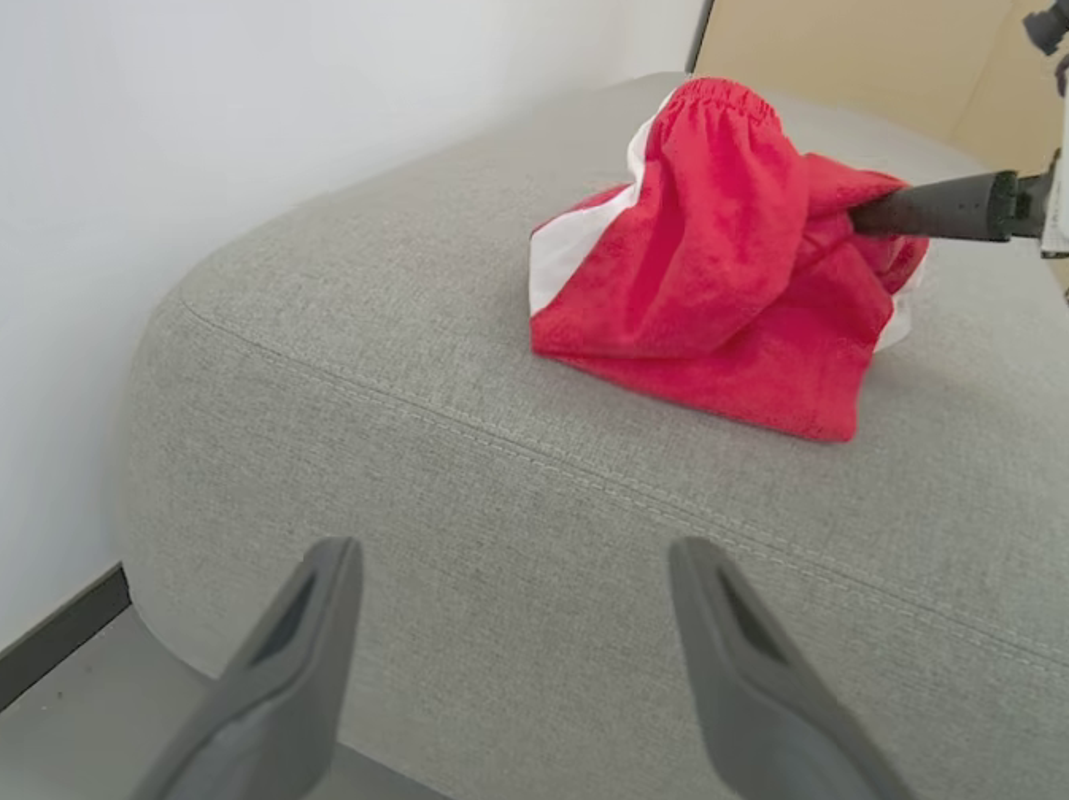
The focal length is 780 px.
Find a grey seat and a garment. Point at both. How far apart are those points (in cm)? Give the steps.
Grey seat: at (952, 546), depth ≈ 31.0 cm
Garment: at (712, 284), depth ≈ 29.9 cm
Gap in the image plane ≈ 14.3 cm
Depth gap = 31.0 - 29.9 = 1.1 cm
Total distance = sqrt(gap in the image plane^2 + depth gap^2) = sqrt(14.3^2 + 1.1^2) = 14.3 cm
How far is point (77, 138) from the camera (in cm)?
42.4
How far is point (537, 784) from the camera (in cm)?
38.3
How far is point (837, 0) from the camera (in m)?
1.535
